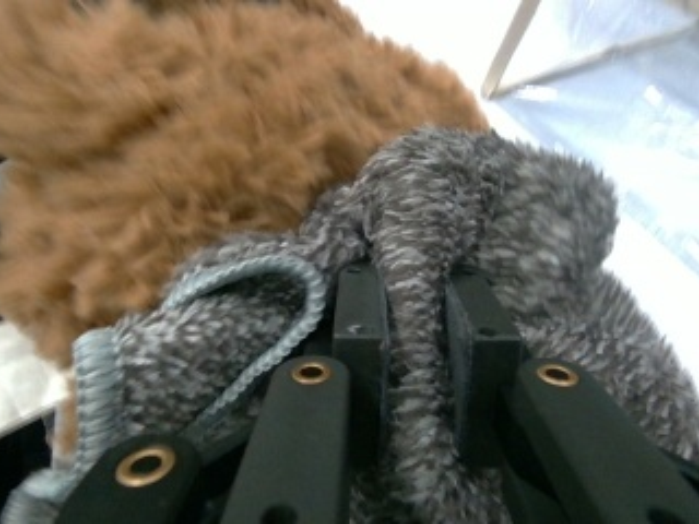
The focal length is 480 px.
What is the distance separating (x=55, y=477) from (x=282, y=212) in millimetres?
79

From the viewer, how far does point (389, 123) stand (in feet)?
0.54

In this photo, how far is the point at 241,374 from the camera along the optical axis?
0.302 feet

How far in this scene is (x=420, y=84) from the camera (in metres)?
0.18

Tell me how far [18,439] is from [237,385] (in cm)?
28.7

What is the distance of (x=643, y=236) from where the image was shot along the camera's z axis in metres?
0.23

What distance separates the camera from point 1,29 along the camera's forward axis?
0.12 metres

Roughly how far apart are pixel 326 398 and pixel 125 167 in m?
0.09

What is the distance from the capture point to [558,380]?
7.0cm

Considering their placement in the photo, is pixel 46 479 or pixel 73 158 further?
pixel 73 158

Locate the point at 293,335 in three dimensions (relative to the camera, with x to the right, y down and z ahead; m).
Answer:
(-0.011, 0.014, 0.094)

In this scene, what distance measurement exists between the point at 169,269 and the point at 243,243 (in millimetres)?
18

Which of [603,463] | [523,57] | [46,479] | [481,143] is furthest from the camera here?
[523,57]

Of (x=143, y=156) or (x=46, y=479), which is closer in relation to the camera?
(x=46, y=479)

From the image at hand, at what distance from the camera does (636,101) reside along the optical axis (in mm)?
314

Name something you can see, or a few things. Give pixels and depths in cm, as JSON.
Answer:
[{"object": "brown fur", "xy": [167, 132], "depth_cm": 12.7}]

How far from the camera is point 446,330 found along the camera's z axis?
9.2 cm

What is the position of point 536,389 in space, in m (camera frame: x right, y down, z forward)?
(0.026, 0.018, 0.066)
